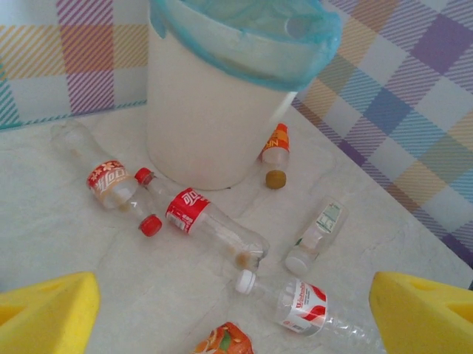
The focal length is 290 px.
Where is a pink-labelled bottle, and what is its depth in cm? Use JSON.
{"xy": [291, 302], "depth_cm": 38.5}
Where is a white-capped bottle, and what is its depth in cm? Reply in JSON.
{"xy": [321, 231], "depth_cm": 48.7}
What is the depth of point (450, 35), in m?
0.586
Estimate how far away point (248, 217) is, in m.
0.531
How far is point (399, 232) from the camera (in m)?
0.627
